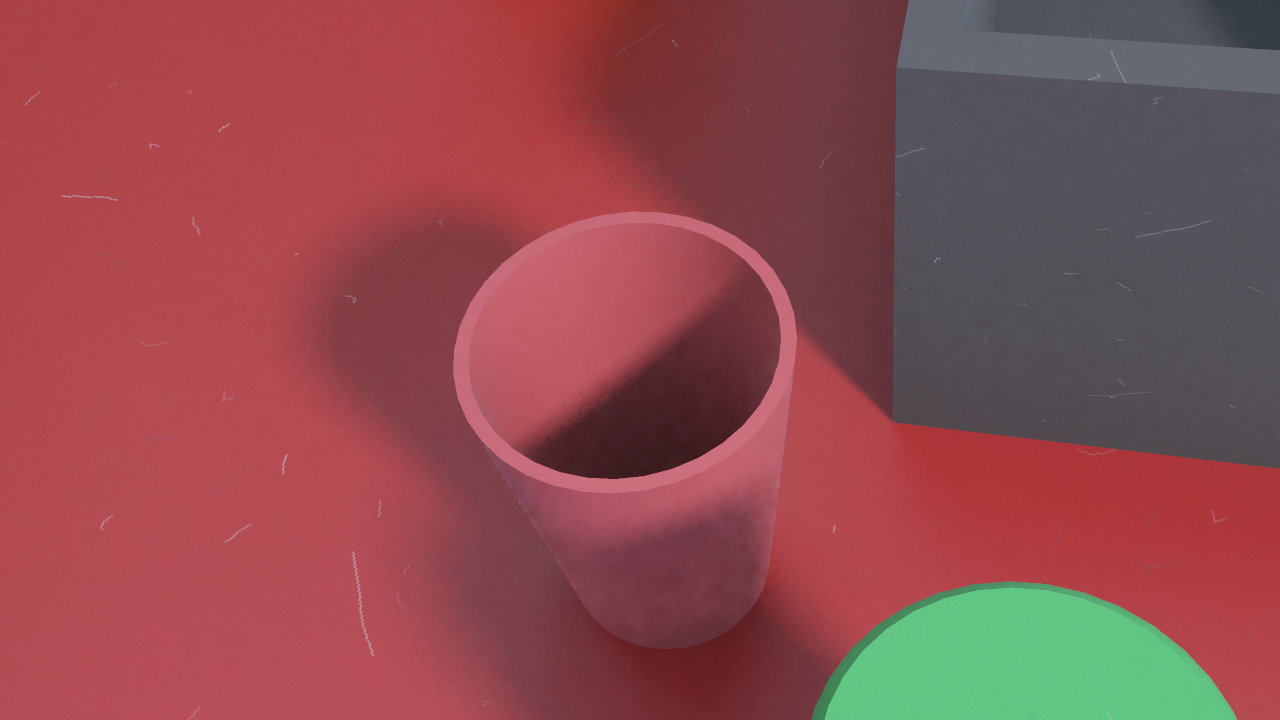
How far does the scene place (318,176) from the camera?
0.463 m

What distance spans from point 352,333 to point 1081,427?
0.190m

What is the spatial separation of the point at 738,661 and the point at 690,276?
0.297 ft

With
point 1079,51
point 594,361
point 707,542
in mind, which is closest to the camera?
point 1079,51

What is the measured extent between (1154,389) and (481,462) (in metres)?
0.161

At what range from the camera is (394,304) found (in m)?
0.432

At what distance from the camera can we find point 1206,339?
0.338 metres

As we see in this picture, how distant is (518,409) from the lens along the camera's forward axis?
1.102 feet

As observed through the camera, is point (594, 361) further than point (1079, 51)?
Yes

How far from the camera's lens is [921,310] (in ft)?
1.154

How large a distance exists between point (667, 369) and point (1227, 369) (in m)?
0.121

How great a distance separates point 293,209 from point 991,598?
0.287 m

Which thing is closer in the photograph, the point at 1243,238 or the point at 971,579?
the point at 1243,238

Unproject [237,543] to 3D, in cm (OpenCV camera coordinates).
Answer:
(-9.9, 4.5, 39.4)

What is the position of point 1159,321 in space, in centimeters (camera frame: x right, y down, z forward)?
(11.0, -0.8, 33.7)

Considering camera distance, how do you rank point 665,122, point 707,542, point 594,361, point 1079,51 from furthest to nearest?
point 665,122
point 594,361
point 707,542
point 1079,51

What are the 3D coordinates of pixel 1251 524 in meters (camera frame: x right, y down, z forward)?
(0.139, 0.037, 0.363)

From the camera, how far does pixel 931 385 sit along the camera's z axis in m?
0.374

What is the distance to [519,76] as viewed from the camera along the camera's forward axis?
0.477 m

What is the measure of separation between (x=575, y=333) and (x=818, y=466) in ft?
0.257

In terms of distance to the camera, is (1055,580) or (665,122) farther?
(665,122)

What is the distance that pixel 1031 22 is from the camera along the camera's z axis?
460 millimetres

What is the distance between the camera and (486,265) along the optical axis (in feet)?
1.430
